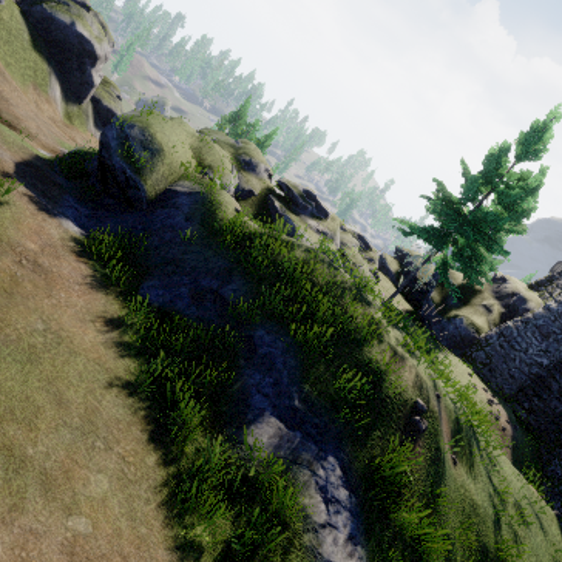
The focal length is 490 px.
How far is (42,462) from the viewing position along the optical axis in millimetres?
6973

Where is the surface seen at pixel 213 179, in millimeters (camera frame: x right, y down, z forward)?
(-2198, -3325, 15607)

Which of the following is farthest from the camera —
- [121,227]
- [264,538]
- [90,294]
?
[121,227]

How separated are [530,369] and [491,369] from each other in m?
1.83

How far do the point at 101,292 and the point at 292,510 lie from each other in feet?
20.3

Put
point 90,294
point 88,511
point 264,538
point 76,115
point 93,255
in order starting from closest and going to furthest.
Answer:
point 88,511 < point 264,538 < point 90,294 < point 93,255 < point 76,115

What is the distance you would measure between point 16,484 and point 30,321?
3.38m

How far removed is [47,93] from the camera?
2693 cm

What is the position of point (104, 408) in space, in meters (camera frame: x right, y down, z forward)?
(-3.01, 2.10, 8.55)

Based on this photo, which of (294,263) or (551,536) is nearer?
(294,263)

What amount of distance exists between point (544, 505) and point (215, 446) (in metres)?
13.9

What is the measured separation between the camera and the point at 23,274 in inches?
405

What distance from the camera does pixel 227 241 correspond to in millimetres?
13489

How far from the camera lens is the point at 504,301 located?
32.5 meters

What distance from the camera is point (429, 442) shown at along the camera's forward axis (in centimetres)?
1141

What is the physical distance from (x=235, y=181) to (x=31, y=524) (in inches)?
713

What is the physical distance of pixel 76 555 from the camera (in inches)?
248

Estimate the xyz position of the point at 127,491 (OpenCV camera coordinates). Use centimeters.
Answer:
(-226, 301, 753)

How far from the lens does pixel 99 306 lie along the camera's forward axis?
10914mm

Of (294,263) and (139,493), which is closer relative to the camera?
(139,493)

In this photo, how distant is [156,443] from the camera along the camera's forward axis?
871cm

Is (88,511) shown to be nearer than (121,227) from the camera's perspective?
Yes

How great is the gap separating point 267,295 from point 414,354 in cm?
431
